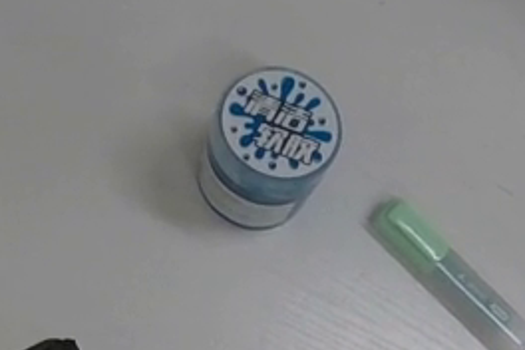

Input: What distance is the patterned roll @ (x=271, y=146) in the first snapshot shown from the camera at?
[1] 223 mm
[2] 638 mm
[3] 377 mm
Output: 3
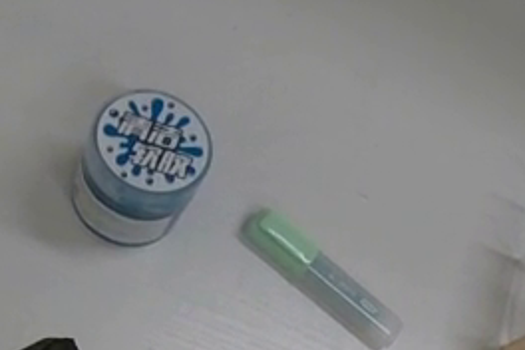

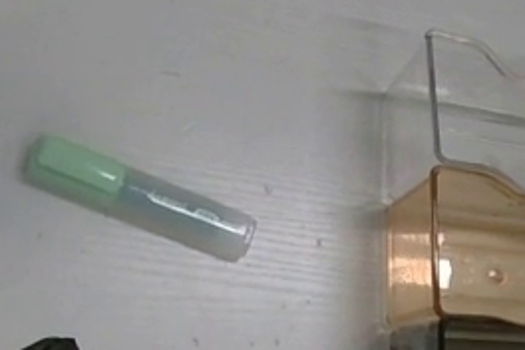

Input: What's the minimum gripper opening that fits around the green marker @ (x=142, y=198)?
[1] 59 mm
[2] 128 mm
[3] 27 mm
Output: 3
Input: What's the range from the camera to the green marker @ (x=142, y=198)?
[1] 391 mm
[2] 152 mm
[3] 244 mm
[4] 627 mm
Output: 1
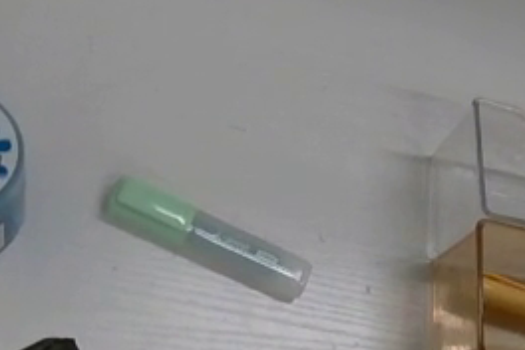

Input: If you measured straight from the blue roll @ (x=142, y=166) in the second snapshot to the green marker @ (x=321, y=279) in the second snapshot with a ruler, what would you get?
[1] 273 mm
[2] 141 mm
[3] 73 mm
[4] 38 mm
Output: 2
